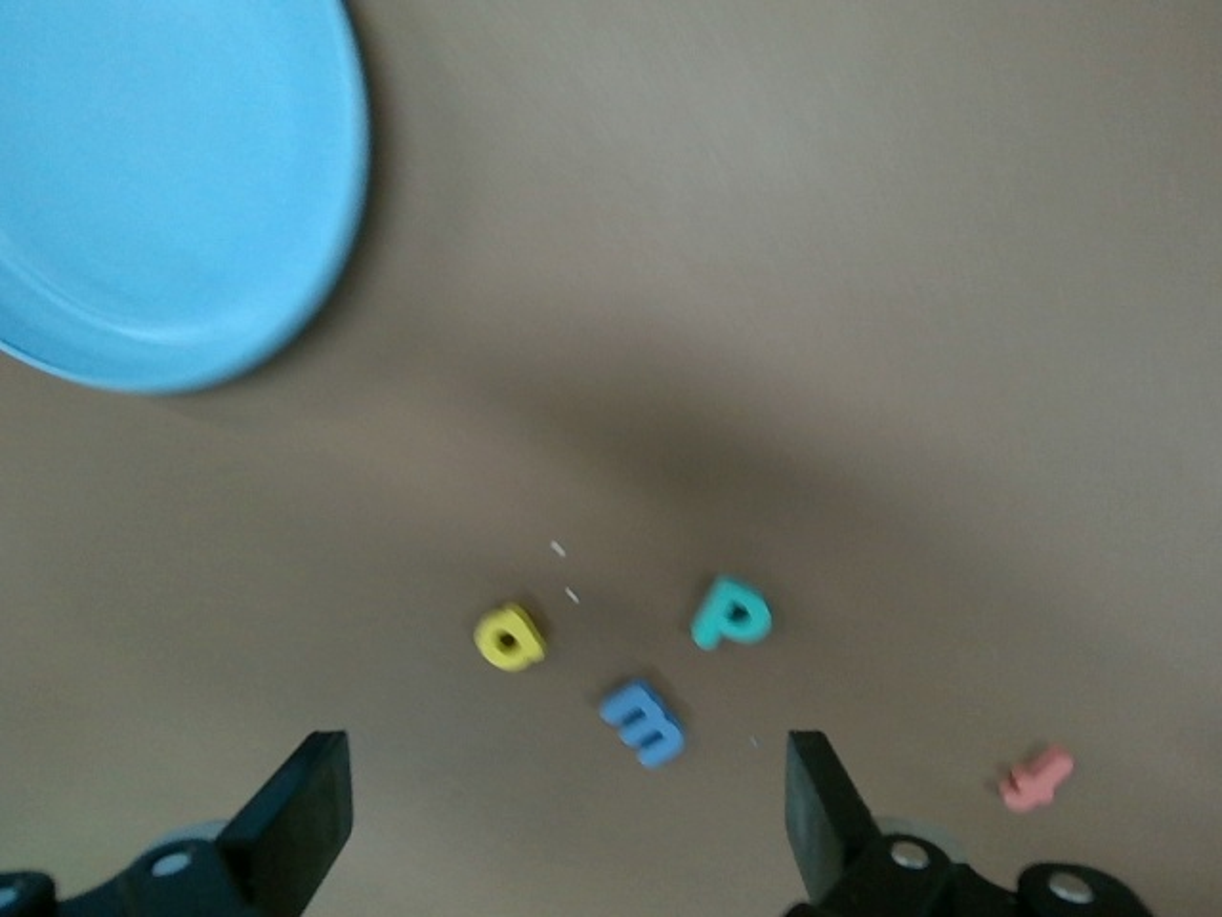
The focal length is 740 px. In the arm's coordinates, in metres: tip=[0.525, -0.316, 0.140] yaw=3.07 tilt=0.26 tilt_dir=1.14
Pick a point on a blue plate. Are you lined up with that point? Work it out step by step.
Blue plate: pixel (184, 138)
Spot straight below the gripper: (623, 500)
Offset right in the image ≈ -0.160 m
Offset up in the image ≈ 0.142 m
Image right, in the arm's axes = (cos(yaw), sin(yaw)) = (cos(3.07), sin(3.07)) = (-0.997, 0.072)
Image up, in the arm's axes = (-sin(yaw), cos(yaw)) = (-0.072, -0.997)
Move = offset right × image right + offset up × image up = -0.160 × (-0.997, 0.072) + 0.142 × (-0.072, -0.997) = (0.149, -0.153) m
New position = tip + move = (0.525, -0.316) + (0.149, -0.153) = (0.674, -0.469) m
Length of the move = √(0.149² + (-0.153)²) = 0.214 m
Lined up (within 0.02 m)? 0.214 ≥ 0.02, so no
